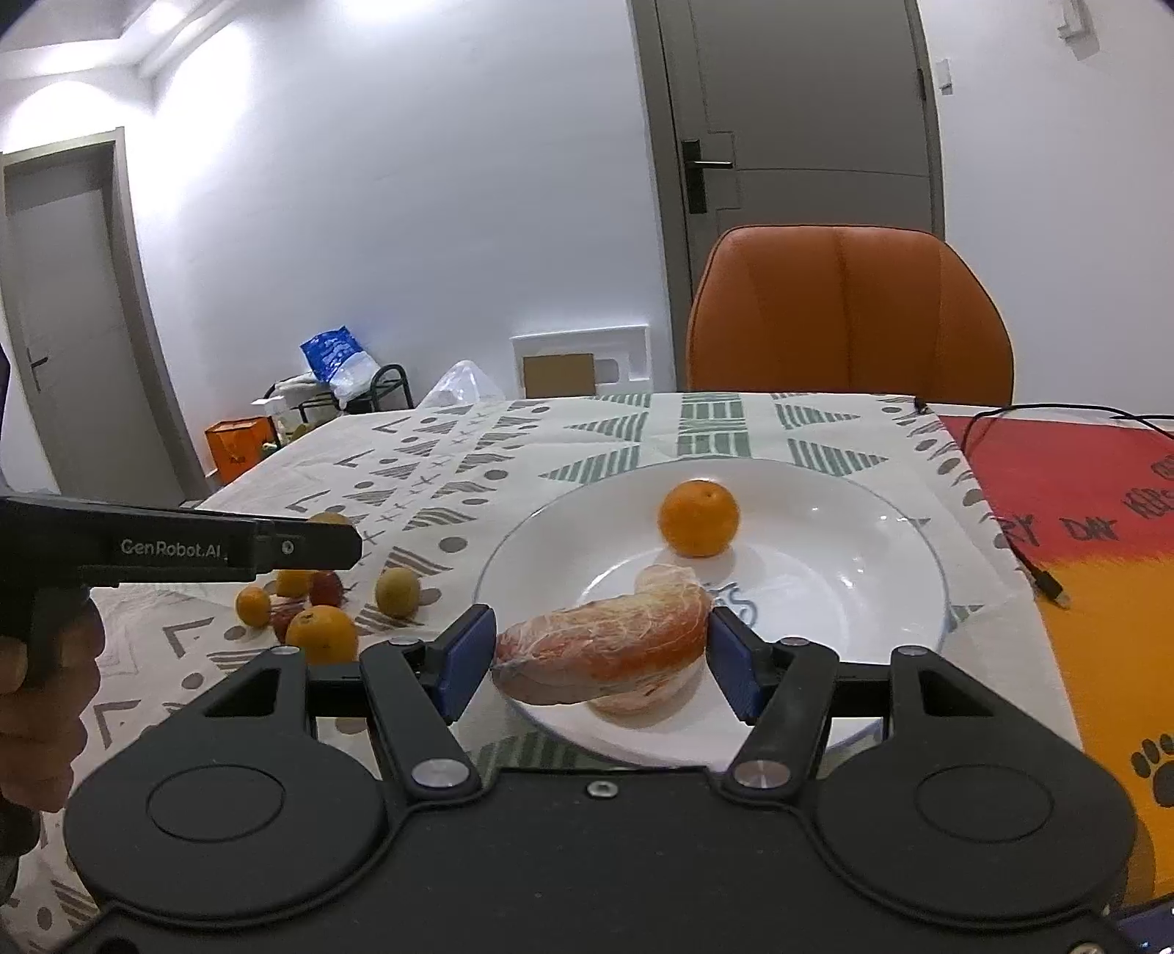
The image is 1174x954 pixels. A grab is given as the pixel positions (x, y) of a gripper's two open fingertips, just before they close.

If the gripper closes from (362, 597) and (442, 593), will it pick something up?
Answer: Yes

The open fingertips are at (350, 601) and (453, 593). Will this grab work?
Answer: Yes

